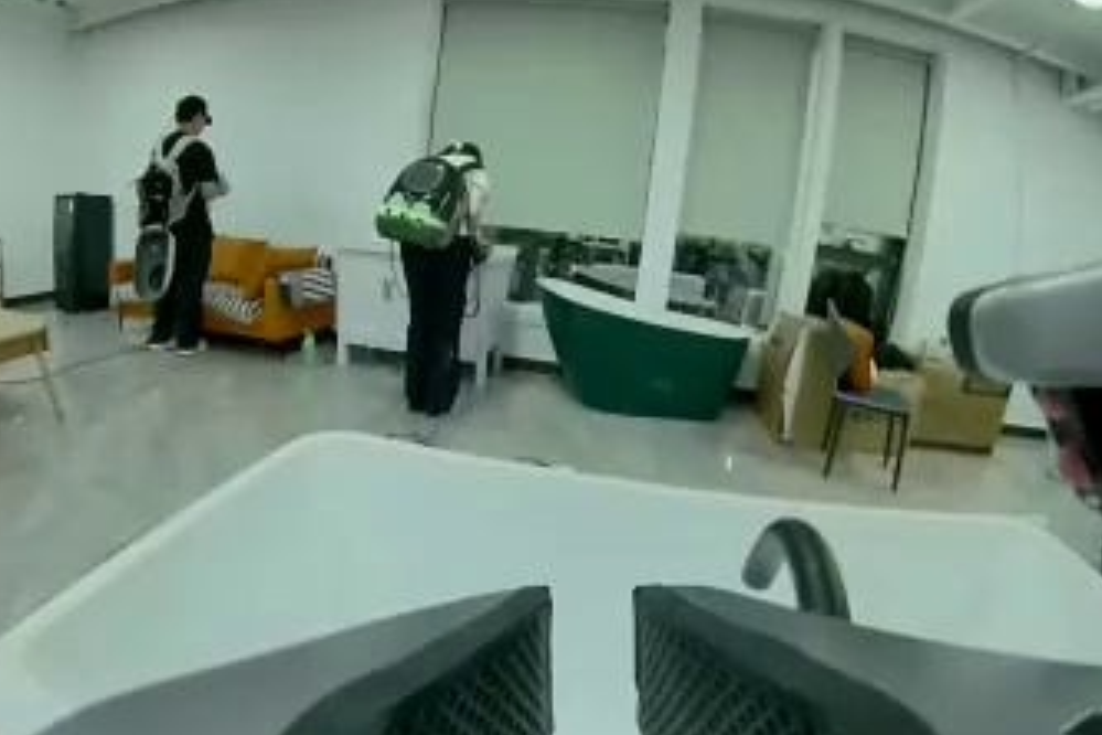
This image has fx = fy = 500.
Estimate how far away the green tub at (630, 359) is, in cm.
272.2
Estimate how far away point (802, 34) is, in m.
2.80
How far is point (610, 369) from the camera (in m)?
2.55
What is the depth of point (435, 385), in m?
2.23
